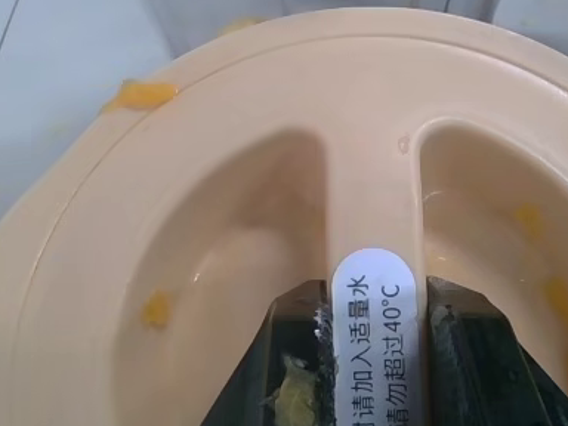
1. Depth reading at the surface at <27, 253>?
The surface at <27, 253> is at a depth of 0.104 m.
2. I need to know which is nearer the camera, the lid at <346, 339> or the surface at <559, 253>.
Of the lid at <346, 339> and the surface at <559, 253>, nearest the camera position is the lid at <346, 339>.
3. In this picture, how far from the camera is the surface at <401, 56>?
The distance from the camera to the surface at <401, 56> is 0.114 m.
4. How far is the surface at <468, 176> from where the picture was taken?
Measured from the camera, the surface at <468, 176> is 0.114 m away.
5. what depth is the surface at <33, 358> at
Seen from the camera, the surface at <33, 358> lies at a depth of 0.096 m.
